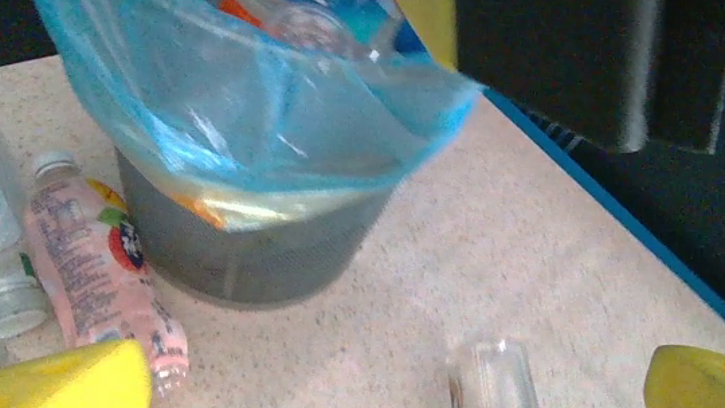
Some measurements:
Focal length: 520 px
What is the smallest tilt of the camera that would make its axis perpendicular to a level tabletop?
40°
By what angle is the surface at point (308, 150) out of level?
76°
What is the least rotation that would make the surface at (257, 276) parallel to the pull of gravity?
3°
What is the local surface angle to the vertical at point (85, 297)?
69°
